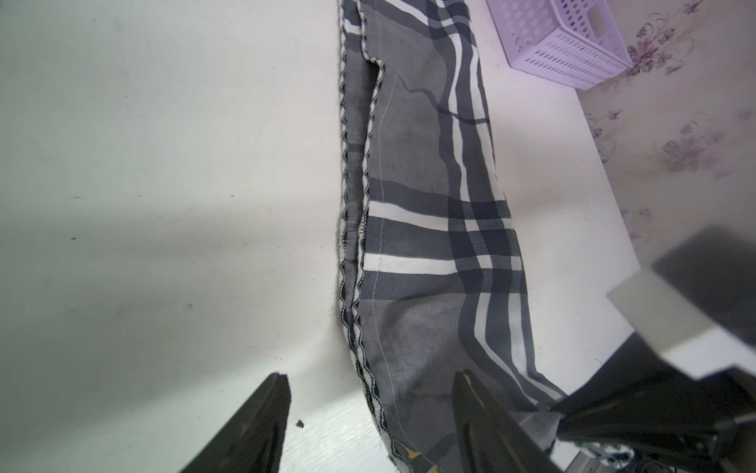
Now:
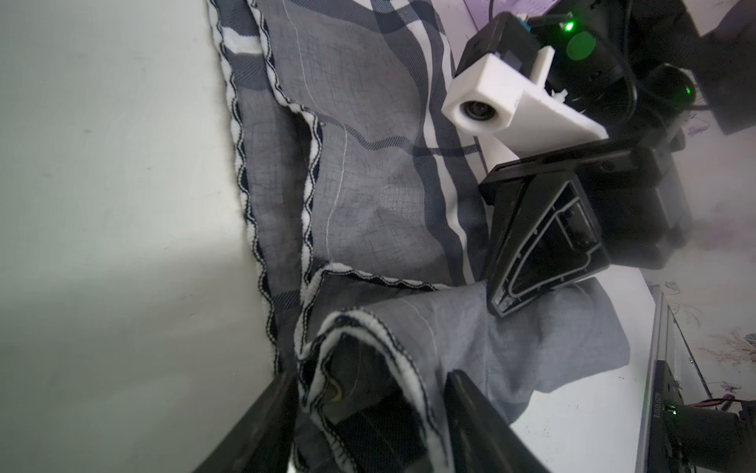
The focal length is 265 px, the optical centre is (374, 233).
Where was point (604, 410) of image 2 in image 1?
[571, 368]
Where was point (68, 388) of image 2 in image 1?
[259, 163]
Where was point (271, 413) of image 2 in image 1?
on the gripper
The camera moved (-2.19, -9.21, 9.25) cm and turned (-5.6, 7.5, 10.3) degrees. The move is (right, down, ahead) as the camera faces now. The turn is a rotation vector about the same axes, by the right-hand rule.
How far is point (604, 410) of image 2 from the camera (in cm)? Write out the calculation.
In image 1: (571, 368)
Lens distortion: small, but non-square pixels can throw off triangulation
Estimated depth ≈ 27.6 cm
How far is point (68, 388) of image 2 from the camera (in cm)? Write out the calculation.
In image 1: (259, 163)
Lens distortion: small, but non-square pixels can throw off triangulation
Estimated depth ≈ 8.1 cm
